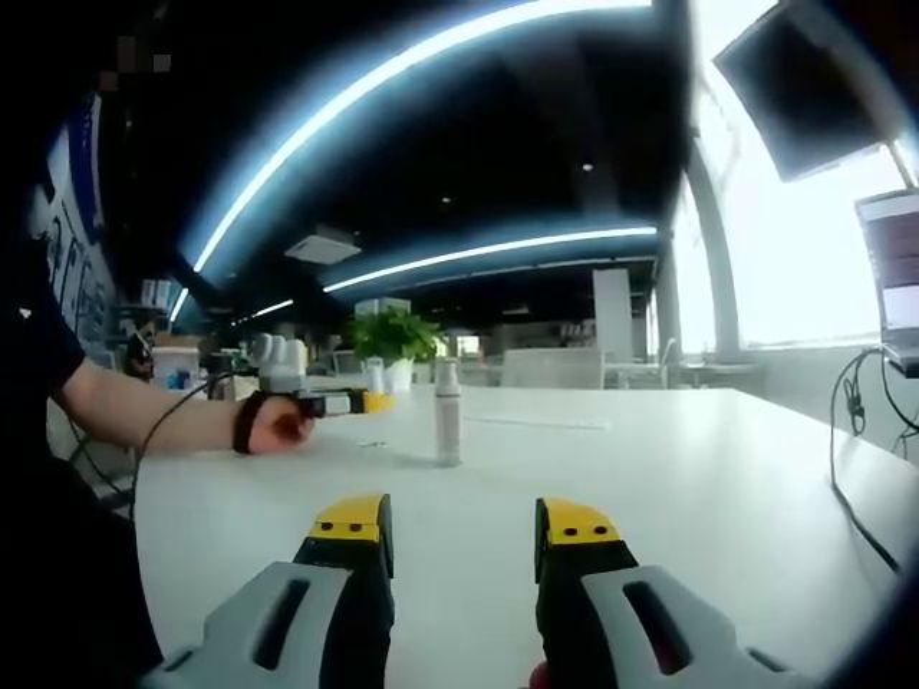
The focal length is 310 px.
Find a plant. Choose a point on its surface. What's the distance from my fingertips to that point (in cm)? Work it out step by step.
Where the fingertips would meet: at (498, 479), depth: about 12.8 cm
Plant: at (394, 336), depth: about 102.5 cm
Forward = object depth - fingertip depth = 102.5 - 12.8 = 89.7 cm
Right of the fingertips: about -28.2 cm
Down from the fingertips: about -11.8 cm
Distance = sqrt(forward^2 + right^2 + down^2) = sqrt(89.7^2 + (-28.2)^2 + (-11.8)^2) = 94.8 cm
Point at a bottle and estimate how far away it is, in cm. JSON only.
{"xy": [445, 376], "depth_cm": 33.6}
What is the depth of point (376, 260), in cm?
448.3
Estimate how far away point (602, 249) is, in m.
4.322
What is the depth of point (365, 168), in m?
2.495
